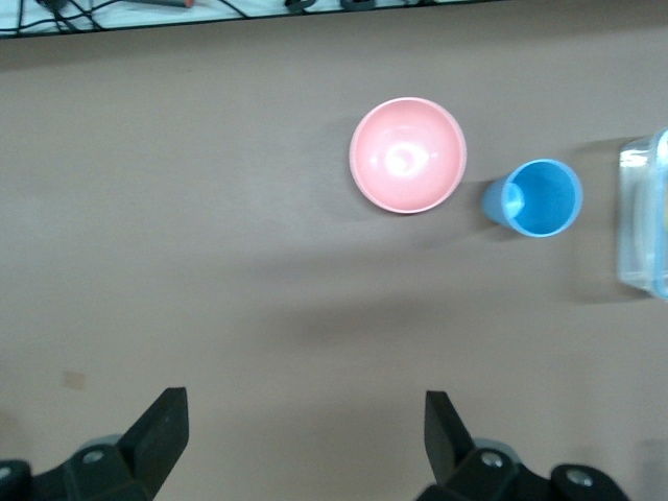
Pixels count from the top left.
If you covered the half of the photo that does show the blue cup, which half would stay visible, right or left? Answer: Left.
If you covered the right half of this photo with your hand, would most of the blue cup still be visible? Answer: No.
